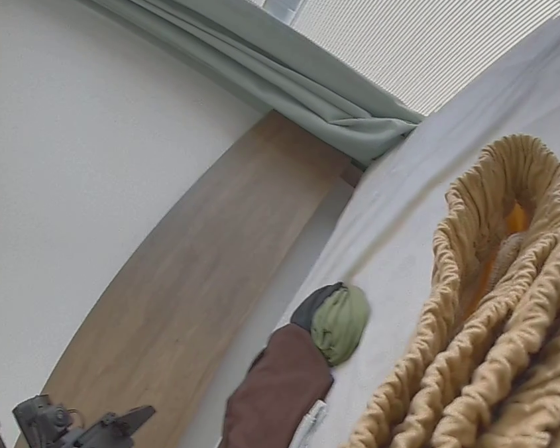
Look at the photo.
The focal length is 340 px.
In camera coordinates, point (513, 106) has a depth of 0.484 m.
In this photo, of point (468, 99) and point (232, 44), the one closer to the camera is point (468, 99).
The estimated depth of point (185, 265) from the camera is 1.068 m.
Relative to the camera, point (261, 331) sits at a depth of 1.040 m.
Point (232, 44) and point (513, 106) sit about 1.092 m from each other.
